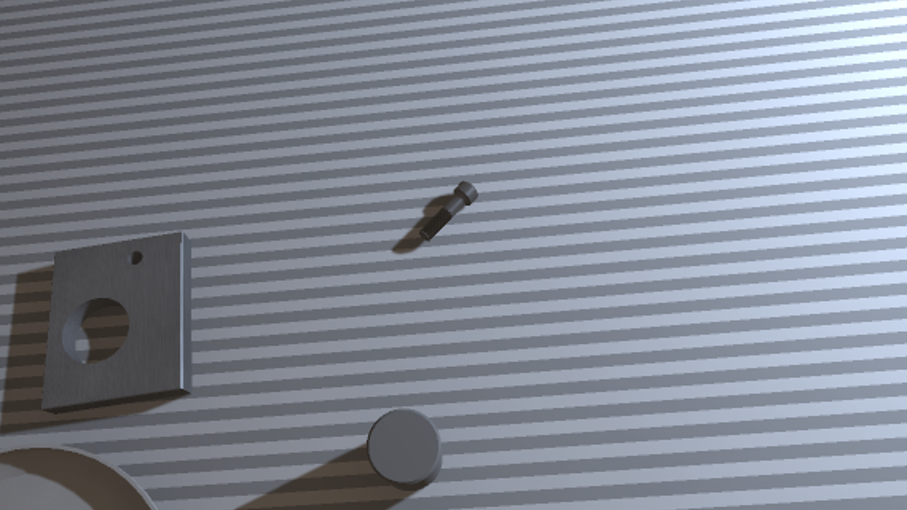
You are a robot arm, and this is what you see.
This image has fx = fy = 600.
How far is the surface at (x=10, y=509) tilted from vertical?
90°
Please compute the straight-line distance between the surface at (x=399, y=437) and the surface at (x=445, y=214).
12.7 cm
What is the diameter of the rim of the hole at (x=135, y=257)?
0.8 cm
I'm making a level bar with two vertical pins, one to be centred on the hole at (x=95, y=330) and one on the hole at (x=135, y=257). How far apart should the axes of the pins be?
4.3 cm
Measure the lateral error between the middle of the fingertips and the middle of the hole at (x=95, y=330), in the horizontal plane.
19.1 cm
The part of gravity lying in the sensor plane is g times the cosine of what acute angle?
65°
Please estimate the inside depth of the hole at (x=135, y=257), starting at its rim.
0.9 cm
